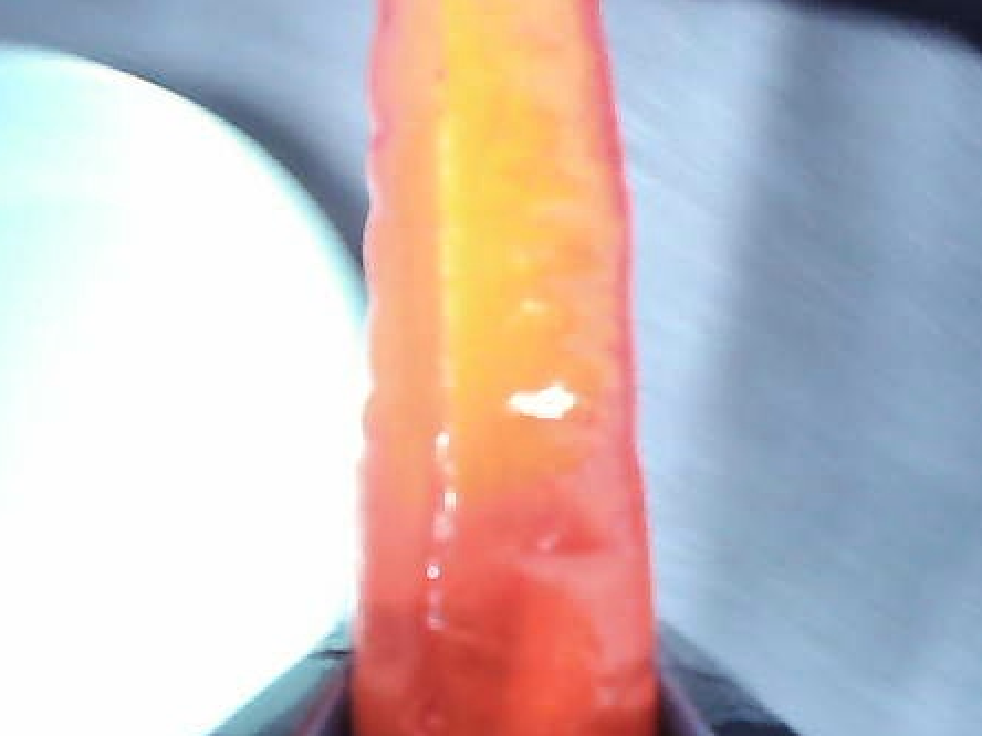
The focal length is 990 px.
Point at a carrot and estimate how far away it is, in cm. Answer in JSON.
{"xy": [505, 502], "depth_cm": 10.0}
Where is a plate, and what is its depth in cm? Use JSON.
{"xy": [45, 436], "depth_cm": 26.4}
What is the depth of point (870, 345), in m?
0.243
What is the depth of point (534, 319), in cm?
10.4
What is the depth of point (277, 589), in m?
0.253
